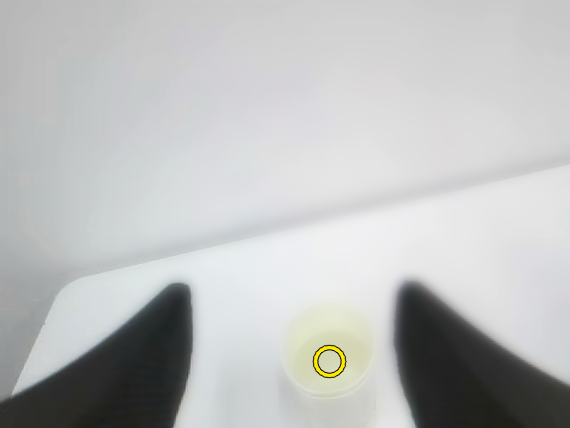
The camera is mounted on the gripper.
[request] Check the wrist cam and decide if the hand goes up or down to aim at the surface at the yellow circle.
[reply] down
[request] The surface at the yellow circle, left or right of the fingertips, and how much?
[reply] 3 cm to the right
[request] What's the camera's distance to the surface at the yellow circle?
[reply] ~35 cm
